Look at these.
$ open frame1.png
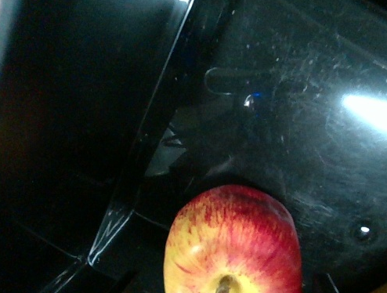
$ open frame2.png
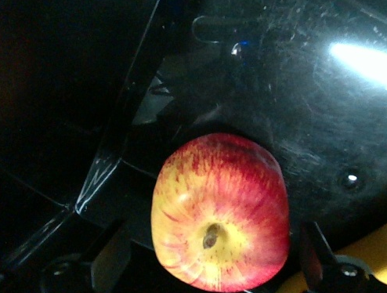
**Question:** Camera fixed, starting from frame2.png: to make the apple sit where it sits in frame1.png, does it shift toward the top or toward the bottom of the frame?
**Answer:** Toward the bottom.

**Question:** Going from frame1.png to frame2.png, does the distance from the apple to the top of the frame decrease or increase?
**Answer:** Decrease.

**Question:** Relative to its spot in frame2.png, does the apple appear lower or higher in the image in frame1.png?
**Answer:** Lower.

